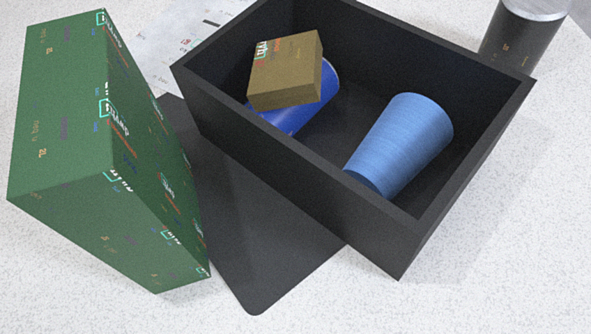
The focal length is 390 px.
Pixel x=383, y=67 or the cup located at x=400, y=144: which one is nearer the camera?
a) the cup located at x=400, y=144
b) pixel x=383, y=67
a)
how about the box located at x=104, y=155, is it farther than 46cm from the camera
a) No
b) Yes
a)
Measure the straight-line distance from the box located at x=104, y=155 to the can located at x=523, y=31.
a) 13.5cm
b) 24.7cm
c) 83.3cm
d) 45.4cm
d)
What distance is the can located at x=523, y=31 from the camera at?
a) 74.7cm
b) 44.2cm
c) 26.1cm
b)
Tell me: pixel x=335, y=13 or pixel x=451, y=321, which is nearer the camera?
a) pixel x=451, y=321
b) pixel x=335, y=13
a)
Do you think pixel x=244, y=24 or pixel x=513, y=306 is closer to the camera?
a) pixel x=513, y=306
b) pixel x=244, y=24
a)
